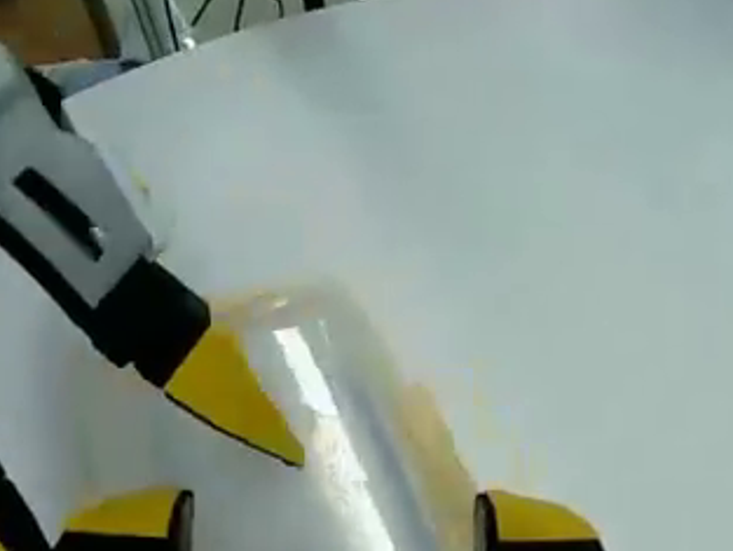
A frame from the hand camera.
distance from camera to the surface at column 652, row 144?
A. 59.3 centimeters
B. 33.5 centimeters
B.
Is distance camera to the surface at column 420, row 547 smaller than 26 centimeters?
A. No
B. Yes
B.
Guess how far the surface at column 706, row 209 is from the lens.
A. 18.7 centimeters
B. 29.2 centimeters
B.
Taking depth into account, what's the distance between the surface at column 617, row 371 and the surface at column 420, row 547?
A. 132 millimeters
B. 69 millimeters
A.
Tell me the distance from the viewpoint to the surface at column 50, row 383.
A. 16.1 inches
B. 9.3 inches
B.
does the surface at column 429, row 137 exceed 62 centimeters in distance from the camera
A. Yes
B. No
B.
